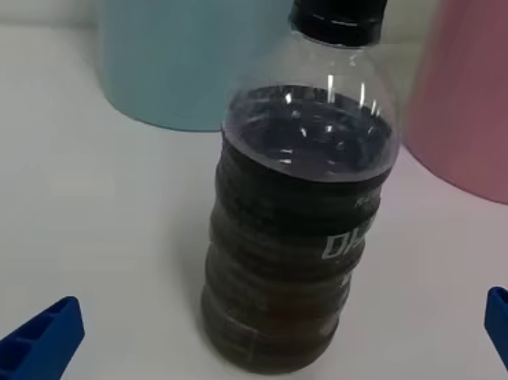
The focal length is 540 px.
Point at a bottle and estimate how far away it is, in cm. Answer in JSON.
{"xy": [301, 170], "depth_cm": 18.3}
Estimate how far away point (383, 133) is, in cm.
19.6
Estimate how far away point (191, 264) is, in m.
0.295
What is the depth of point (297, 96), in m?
0.186
